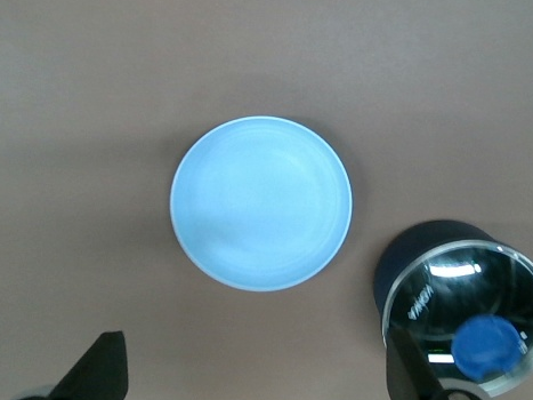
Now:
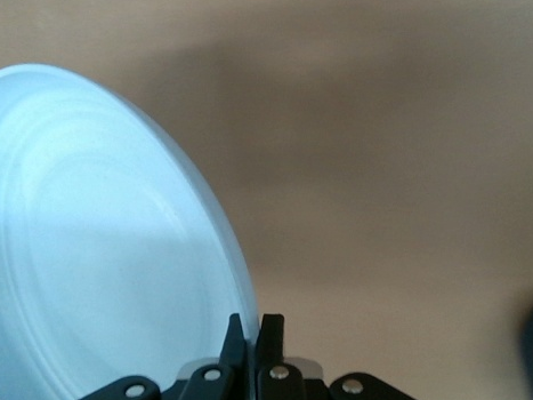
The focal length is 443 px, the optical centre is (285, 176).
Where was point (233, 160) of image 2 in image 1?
[159, 147]
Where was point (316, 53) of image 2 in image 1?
[230, 66]
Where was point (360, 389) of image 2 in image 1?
on the gripper
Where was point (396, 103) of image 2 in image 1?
[284, 104]
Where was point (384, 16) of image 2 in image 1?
[277, 45]
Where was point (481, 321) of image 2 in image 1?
[346, 273]
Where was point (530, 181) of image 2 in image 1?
[371, 160]
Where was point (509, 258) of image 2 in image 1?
[362, 219]
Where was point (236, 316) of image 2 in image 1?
on the gripper
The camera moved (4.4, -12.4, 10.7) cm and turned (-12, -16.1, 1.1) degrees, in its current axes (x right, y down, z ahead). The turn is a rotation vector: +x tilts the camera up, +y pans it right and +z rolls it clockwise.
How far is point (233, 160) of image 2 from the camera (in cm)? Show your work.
In image 1: (159, 147)
Lens distortion: small
With the camera's turn undone = (159, 147) rotated by (12, 16.1, -1.1) degrees = (284, 55)
Parallax in y = 55 − 160 = -105 px
Pixels from centre = 55 − 176 = -121 px
Depth = (focal length × move down − pixels from centre × move ahead) / parallax = (443 × (-12.4) − (-121) × 10.7) / (-105) = (-5493.2 − (-1294.7)) / (-105) = -4198.5 / (-105) = 40.0 cm
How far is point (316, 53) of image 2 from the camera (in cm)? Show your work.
In image 1: (230, 66)
Lens distortion: small
With the camera's turn undone = (230, 66) rotated by (12, 16.1, -1.1) degrees = (353, -41)
Parallax in y = -41 − 53 = -94 px
Pixels from centre = -41 − 176 = -217 px
Depth = (focal length × move down − pixels from centre × move ahead) / parallax = (443 × (-12.4) − (-217) × 10.7) / (-94) = (-5493.2 − (-2321.9)) / (-94) = -3171.3 / (-94) = 33.7 cm
